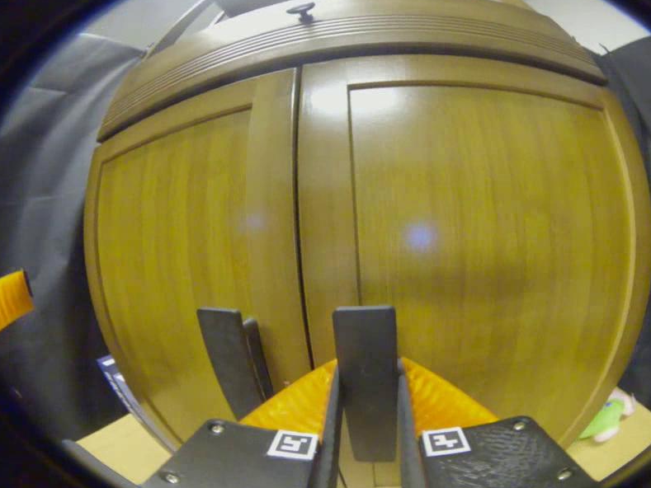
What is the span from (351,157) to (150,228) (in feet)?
0.593

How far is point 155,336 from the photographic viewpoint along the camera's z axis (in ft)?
0.656

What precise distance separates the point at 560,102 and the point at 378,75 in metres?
0.144

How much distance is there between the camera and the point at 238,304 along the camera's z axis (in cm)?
17.4

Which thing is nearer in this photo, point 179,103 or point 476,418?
point 476,418

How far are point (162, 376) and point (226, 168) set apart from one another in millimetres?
238

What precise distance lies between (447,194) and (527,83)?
0.427 feet

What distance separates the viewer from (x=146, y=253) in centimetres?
19.9

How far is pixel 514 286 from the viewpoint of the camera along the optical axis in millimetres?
131

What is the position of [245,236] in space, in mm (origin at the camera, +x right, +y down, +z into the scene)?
(-54, -6, 172)

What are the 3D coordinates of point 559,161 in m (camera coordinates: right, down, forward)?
(0.154, -0.067, 0.119)

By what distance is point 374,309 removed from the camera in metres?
0.119

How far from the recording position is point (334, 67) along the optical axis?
0.154 metres

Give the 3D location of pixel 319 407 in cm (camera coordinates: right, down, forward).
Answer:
(-0.5, 7.7, 9.1)

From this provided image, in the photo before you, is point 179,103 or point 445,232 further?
point 179,103

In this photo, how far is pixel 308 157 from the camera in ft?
0.517

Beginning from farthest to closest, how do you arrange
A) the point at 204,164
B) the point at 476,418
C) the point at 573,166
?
the point at 204,164 > the point at 573,166 > the point at 476,418

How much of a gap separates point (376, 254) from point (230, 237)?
3.94 inches

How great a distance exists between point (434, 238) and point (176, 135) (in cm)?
22.4

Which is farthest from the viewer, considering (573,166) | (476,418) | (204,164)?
(204,164)

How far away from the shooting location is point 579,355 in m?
0.116

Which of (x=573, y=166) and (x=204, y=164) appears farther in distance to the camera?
(x=204, y=164)

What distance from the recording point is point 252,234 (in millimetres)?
168
